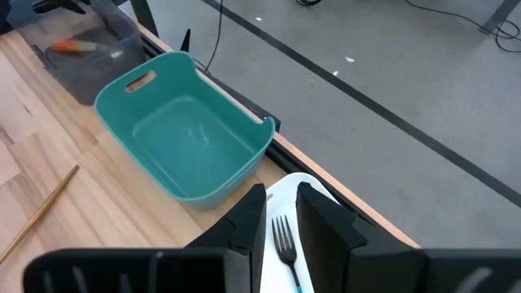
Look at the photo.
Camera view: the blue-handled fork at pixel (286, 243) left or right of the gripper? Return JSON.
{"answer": "right"}
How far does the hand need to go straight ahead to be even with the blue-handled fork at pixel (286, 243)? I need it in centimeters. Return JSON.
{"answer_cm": 15.4}
